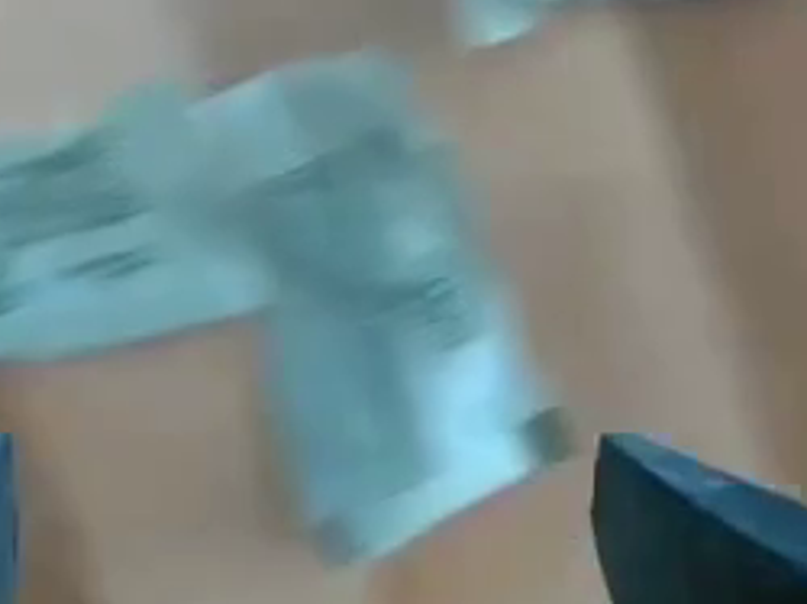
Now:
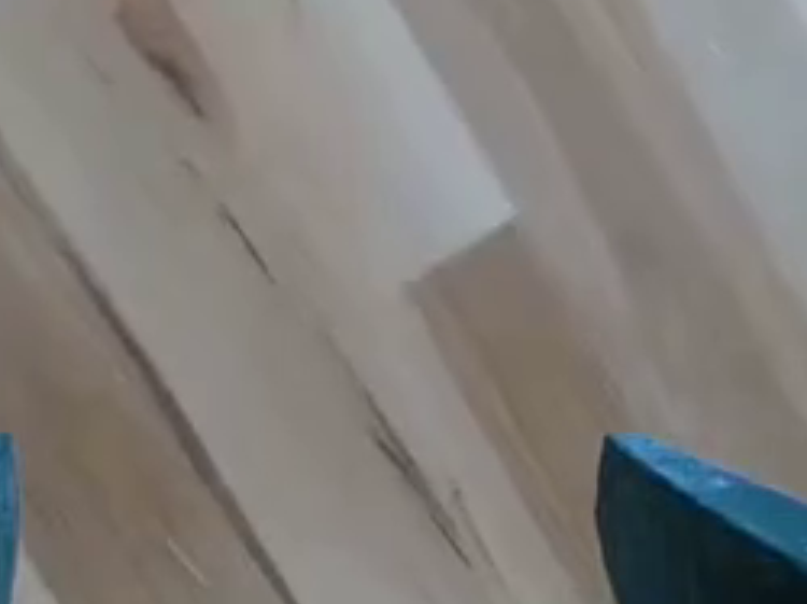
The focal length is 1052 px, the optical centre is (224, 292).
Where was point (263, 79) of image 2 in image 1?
out of view
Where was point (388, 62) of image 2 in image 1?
out of view
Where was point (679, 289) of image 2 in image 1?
out of view
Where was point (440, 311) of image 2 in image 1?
out of view
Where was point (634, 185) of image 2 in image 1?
out of view
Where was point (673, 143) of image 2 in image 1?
out of view
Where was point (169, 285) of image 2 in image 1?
out of view
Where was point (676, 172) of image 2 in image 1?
out of view
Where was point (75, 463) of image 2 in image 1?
out of view
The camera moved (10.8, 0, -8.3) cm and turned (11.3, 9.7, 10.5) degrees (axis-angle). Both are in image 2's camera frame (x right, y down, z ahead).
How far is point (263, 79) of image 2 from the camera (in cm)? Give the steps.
In image 1: out of view, so can't triangulate
Estimated depth ≈ 23.7 cm
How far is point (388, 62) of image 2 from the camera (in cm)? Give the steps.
In image 1: out of view, so can't triangulate
Estimated depth ≈ 24.0 cm
